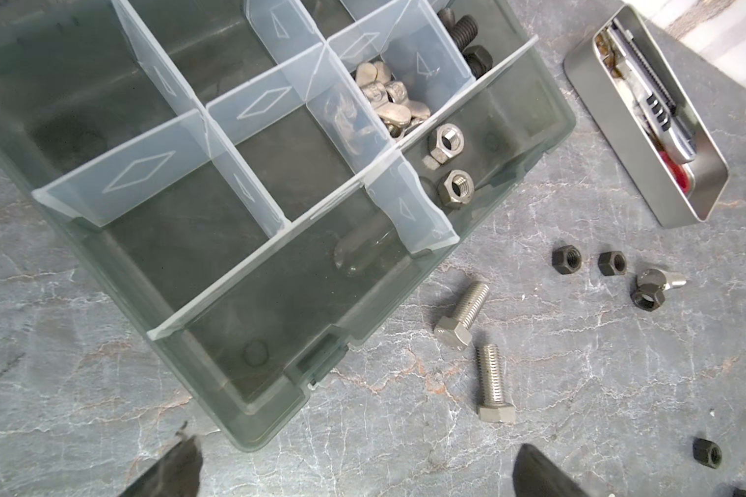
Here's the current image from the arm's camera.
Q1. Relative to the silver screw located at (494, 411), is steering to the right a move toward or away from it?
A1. toward

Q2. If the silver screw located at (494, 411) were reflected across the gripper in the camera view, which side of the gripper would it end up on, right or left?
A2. left

